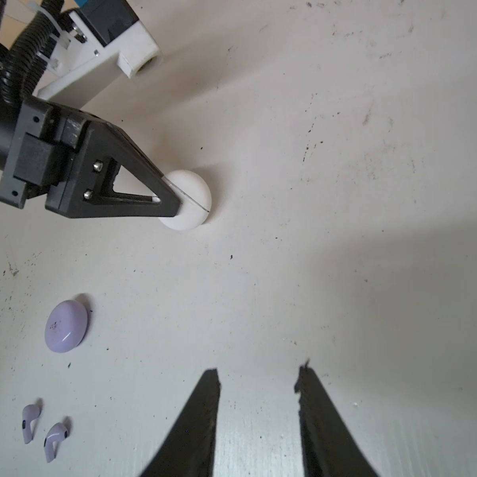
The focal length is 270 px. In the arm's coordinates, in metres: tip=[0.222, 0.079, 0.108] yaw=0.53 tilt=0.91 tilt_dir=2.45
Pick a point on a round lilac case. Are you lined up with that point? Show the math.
Round lilac case: at (68, 318)
Spot straight below the gripper: (315, 364)
Offset right in the image ≈ -0.242 m
Offset up in the image ≈ 0.035 m
Image right, in the arm's axes = (cos(yaw), sin(yaw)) = (cos(0.53), sin(0.53)) = (0.863, 0.506)
Image up, in the arm's axes = (-sin(yaw), cos(yaw)) = (-0.506, 0.863)
Move = offset right · image right + offset up · image up = -0.242 · (0.863, 0.506) + 0.035 · (-0.506, 0.863) = (-0.227, -0.092) m
Target = tip + move = (0.222, 0.079) + (-0.227, -0.092) = (-0.005, -0.013) m
Distance to move = √((-0.227)² + (-0.092)²) = 0.245 m
Lined up (within 0.02 m)? 0.245 ≥ 0.02, so no
